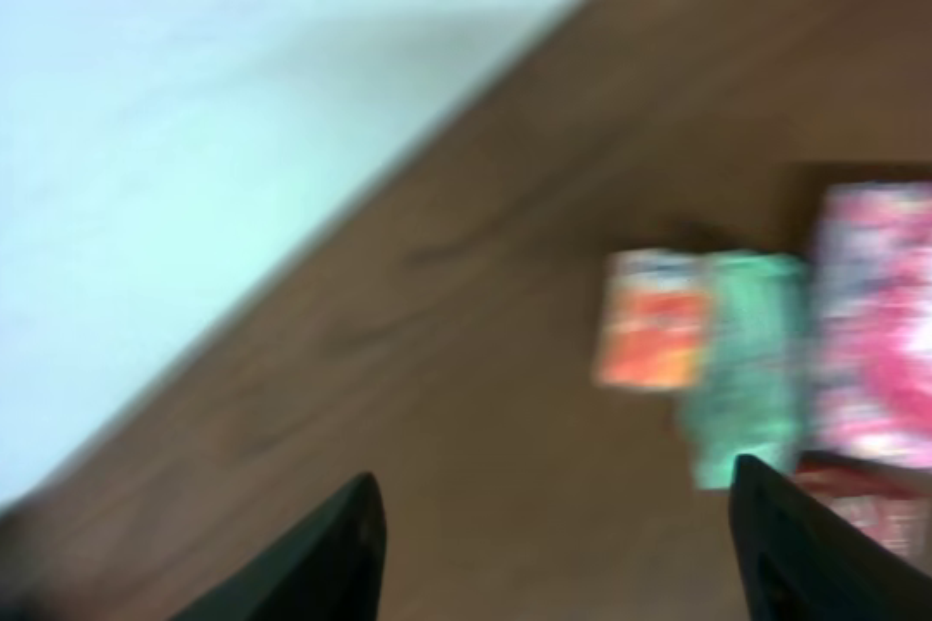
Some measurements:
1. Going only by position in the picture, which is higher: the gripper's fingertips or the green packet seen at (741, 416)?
The green packet seen at (741, 416).
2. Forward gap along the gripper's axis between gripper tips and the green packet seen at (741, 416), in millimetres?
140 mm.
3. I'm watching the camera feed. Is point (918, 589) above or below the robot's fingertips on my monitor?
Below.
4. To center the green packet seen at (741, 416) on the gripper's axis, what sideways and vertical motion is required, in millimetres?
Right 90 mm, down 80 mm.
